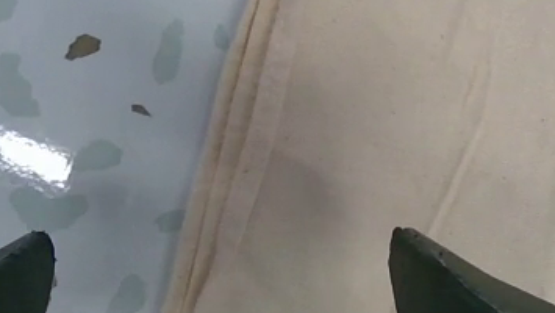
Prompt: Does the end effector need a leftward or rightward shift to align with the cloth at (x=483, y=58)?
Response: The cloth at (x=483, y=58)? right.

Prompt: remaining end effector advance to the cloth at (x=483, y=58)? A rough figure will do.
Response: Approximately 6 cm.

